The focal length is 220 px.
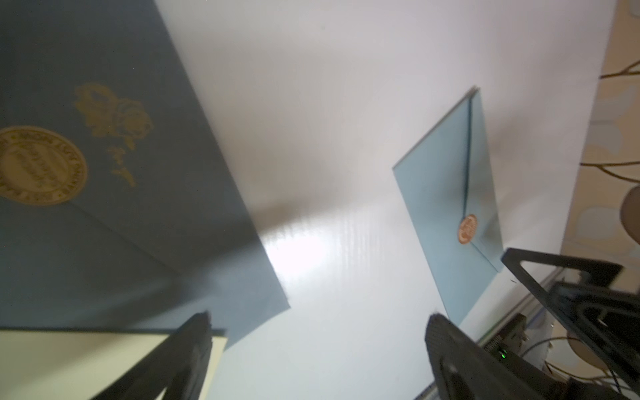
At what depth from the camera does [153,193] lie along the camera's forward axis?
0.095 meters

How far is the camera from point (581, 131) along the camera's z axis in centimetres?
34.3

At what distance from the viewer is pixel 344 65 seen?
125 mm

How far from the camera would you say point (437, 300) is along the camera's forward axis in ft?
0.743

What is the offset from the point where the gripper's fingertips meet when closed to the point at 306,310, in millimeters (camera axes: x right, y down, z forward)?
(-8, 18, 52)

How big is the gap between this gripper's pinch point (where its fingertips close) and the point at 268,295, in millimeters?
47

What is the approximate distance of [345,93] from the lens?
12.9cm

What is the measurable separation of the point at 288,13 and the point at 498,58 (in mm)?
197

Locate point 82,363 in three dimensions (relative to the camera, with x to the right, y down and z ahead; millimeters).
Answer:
(-102, 66, 96)

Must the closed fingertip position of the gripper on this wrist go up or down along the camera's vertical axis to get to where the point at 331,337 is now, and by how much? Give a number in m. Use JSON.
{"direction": "down", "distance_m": 0.044}

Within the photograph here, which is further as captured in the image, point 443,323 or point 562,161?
point 562,161

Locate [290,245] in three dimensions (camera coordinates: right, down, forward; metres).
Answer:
(-0.017, 0.025, 0.131)

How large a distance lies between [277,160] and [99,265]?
0.280 feet

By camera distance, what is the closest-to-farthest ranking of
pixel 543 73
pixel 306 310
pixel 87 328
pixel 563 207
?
pixel 87 328
pixel 306 310
pixel 543 73
pixel 563 207

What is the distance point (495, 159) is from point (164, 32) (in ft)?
0.920

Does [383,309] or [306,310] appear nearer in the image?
[306,310]

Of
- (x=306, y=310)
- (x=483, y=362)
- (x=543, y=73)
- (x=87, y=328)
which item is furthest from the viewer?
(x=543, y=73)

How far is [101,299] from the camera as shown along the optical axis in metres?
0.093

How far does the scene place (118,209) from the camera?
0.296ft

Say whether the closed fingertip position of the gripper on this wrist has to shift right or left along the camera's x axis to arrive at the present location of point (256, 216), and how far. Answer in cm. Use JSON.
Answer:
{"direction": "left", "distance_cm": 3.3}

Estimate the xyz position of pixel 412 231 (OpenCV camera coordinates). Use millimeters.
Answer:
(77, 24, 184)

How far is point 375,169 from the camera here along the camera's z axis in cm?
15.1

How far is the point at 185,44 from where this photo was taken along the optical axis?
9.0 centimetres

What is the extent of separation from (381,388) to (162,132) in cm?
25.8

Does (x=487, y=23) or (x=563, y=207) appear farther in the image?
(x=563, y=207)

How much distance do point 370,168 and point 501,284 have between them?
0.946 ft
